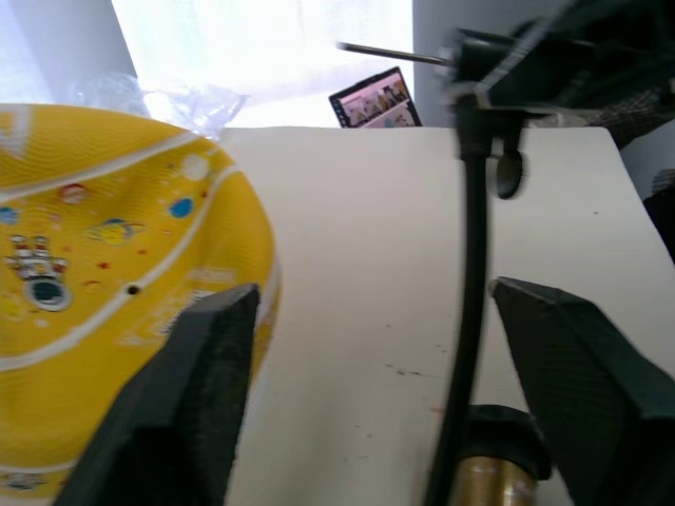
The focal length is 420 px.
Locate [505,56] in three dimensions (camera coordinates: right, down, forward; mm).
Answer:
(41, -48, 100)

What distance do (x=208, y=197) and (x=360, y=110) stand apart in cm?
73.3

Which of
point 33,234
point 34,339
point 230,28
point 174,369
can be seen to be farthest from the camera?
point 230,28

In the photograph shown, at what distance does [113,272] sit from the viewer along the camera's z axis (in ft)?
0.617

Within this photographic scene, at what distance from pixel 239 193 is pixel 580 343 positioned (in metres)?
0.188

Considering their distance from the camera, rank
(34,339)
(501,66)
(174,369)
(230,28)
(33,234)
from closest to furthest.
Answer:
(174,369) < (501,66) < (34,339) < (33,234) < (230,28)

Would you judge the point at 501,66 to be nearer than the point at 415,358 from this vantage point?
Yes

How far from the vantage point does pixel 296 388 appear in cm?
22.8

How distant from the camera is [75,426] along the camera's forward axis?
12.0cm

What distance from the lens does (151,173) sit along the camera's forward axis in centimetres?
21.0

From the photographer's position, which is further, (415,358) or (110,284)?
(415,358)

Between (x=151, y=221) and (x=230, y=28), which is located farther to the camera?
(x=230, y=28)

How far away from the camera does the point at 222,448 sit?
0.229ft

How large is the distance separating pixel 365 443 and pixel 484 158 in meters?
0.147

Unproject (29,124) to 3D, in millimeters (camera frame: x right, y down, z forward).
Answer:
(-124, -51, 164)

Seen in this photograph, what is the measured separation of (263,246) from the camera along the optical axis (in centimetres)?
20.3

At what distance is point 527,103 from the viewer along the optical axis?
100 millimetres

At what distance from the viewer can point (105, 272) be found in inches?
7.33

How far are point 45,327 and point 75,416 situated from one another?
0.045m

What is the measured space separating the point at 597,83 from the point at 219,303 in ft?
0.326

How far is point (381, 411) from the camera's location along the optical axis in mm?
210

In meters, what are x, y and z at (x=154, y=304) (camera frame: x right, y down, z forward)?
(-0.081, 0.023, 0.182)

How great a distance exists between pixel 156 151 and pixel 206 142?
1.27 inches
